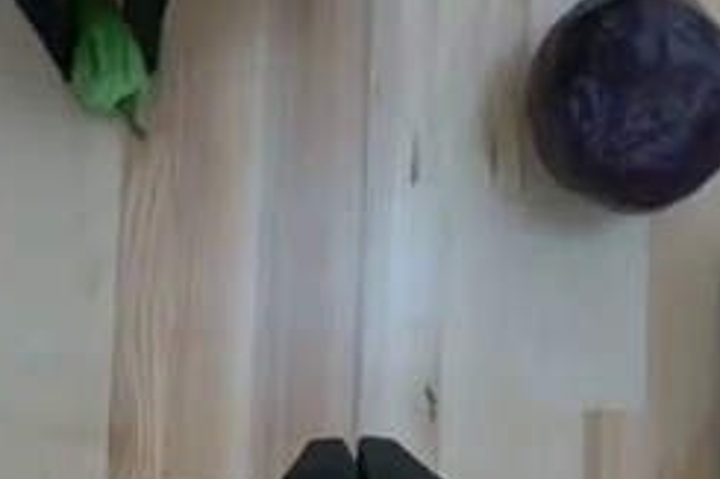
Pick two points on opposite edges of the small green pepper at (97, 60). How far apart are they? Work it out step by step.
Real span ≈ 2.1 cm
Edges: (70, 61), (141, 59)
Span in pixels = √((141 − 70)² + (61 − 59)²) = 71 px
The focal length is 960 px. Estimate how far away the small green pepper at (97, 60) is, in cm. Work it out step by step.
Depth = focal length × real span ÷ span in pixels = 960 × 2.1 ÷ 71 = 28.4 cm
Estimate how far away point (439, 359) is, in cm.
30.8
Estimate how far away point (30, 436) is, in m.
0.292
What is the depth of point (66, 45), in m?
0.279
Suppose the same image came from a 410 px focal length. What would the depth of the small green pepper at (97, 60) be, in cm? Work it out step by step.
Depth = focal length × real span ÷ span in pixels = 410 × 2.1 ÷ 71 = 12.1 cm
